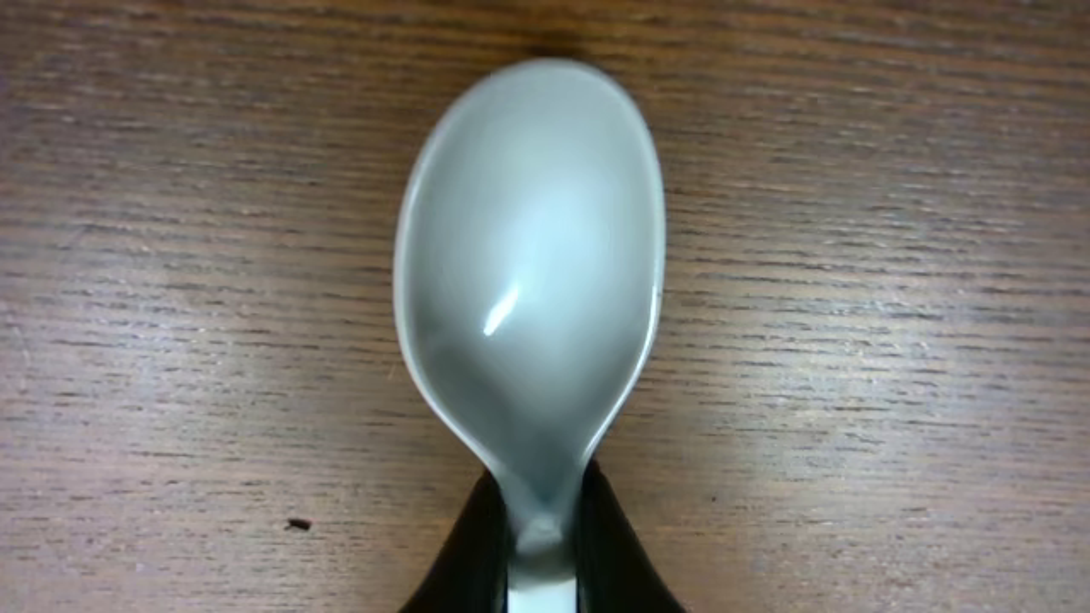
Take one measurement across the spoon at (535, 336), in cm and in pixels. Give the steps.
Actual size: about 3.5 cm
Edge pixels: (399, 336), (653, 336)
Size in the image = 653 - 399 = 254 px
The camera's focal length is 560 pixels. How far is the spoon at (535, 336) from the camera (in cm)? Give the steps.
Distance = focal length * actual size / size in the image = 560 * 3.5 / 254 = 7.7 cm
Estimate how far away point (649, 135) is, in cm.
6.6
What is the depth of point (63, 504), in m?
0.097
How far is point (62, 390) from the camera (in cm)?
8.5
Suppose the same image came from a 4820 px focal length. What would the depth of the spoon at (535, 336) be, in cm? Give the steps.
Distance = focal length * actual size / size in the image = 4820 * 3.5 / 254 = 66.4 cm
